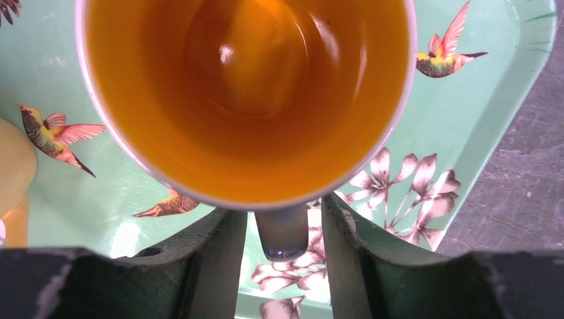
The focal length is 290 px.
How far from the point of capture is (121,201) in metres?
0.206

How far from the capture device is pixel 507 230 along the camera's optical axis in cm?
27.1

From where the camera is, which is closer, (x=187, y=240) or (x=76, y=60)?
(x=187, y=240)

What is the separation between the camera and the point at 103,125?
0.613ft

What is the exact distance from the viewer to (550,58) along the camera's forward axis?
21.8cm

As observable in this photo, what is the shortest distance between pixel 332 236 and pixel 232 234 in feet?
0.126

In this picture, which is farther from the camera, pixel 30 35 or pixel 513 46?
pixel 513 46

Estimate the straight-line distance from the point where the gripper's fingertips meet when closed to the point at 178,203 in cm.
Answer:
10.1

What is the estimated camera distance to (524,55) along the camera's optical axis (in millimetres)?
203

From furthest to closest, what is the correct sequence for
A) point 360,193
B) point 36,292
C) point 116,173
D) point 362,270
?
1. point 360,193
2. point 116,173
3. point 362,270
4. point 36,292

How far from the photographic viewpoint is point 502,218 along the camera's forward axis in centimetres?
26.5

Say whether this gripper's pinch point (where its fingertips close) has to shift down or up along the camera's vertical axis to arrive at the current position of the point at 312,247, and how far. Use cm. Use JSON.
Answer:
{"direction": "down", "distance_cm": 5.5}

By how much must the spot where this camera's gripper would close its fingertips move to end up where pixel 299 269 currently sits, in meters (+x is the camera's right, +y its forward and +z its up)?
(0.013, 0.098, -0.076)

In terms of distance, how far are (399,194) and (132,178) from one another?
0.205 metres

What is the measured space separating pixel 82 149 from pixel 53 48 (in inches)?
2.48

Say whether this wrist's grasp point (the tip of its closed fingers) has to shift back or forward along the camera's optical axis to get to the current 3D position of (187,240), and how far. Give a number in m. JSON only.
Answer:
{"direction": "back", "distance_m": 0.066}

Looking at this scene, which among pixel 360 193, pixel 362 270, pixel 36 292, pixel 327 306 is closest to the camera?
pixel 36 292

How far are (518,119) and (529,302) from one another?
0.264m

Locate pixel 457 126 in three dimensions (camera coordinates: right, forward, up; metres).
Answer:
(0.133, 0.222, 0.026)

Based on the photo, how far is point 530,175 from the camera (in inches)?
9.94

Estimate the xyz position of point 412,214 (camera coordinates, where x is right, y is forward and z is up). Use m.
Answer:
(0.107, 0.244, -0.046)

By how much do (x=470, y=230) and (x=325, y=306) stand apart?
0.151 metres

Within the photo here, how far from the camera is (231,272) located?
0.105 m

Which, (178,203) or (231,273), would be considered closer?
(231,273)

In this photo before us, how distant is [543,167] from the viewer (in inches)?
9.89

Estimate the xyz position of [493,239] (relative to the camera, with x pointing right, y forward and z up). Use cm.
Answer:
(19.8, 27.2, -7.6)

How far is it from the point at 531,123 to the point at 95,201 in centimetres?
34.5
